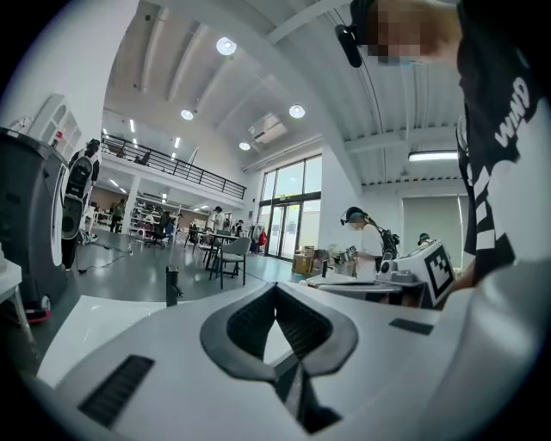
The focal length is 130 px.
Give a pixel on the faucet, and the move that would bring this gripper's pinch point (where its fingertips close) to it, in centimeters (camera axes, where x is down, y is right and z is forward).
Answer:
[172,285], offset (16.2, -34.6, 22.1)

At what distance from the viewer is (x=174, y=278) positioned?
1.087 feet

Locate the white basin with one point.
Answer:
(94, 326)

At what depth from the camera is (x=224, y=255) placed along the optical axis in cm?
190.1

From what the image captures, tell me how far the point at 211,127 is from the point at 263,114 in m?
2.866

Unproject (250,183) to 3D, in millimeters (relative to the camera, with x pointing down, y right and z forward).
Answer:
(-1939, -1342, 6728)

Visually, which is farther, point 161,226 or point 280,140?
point 280,140

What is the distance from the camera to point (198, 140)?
5.051 meters

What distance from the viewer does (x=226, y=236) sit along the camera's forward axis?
2086mm

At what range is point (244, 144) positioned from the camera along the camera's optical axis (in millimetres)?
5248

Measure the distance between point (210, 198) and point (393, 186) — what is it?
6898 millimetres

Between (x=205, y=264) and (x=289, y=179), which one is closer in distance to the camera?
(x=205, y=264)

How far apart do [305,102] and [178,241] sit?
6370 millimetres

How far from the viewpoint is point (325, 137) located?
1.656 meters

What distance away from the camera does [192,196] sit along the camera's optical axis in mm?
5489

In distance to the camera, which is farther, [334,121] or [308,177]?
[308,177]

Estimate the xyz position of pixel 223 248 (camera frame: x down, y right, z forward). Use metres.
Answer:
(0.402, -0.742, 1.732)

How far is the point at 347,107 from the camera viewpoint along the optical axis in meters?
1.287

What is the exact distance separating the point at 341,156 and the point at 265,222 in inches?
180.10
